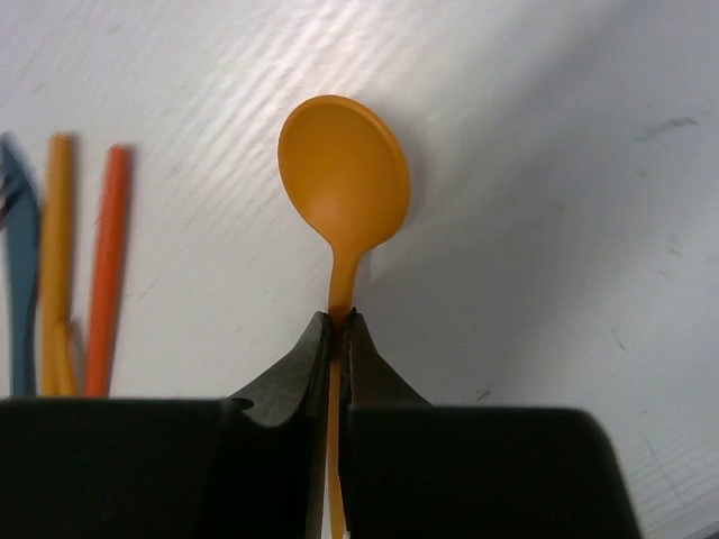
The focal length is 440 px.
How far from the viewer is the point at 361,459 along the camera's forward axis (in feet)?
0.10

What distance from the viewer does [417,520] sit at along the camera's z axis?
0.095ft

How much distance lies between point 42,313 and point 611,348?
0.674 feet

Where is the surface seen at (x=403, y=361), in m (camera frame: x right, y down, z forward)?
(0.016, 0.030, 0.157)

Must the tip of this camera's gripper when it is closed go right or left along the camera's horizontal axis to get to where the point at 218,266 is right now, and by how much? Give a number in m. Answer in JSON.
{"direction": "left", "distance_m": 0.042}

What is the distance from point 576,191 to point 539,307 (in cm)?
3.9

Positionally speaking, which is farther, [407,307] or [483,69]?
[407,307]

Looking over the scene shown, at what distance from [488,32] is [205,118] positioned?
86mm

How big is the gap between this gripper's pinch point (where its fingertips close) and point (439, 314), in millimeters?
34

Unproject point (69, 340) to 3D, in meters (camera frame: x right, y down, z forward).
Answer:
(-0.111, 0.025, 0.167)

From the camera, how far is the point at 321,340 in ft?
0.38

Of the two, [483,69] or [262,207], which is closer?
[483,69]

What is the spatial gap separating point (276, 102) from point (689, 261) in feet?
0.45

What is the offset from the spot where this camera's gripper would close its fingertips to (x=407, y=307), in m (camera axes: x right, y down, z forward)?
(0.022, -0.006, 0.000)

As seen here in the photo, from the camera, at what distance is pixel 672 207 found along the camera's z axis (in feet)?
0.43

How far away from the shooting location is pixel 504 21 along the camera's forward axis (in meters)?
0.12

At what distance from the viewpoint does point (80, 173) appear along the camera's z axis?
0.476 feet

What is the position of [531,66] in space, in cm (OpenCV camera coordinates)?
(4.8, -5.8, 12.1)

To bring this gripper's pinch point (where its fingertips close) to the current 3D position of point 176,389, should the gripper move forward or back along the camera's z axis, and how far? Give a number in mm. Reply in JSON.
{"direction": "forward", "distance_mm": 23}

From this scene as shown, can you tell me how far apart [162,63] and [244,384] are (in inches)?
4.43

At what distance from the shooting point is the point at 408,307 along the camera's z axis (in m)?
0.15

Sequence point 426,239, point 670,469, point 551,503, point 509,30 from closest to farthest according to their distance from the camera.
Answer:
1. point 551,503
2. point 509,30
3. point 426,239
4. point 670,469

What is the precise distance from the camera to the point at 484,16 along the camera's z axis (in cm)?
11.8

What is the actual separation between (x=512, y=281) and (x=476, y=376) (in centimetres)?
3.8

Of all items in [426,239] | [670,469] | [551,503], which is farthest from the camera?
[670,469]

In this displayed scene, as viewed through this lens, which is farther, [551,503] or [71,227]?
[71,227]

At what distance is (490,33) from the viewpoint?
11.9cm
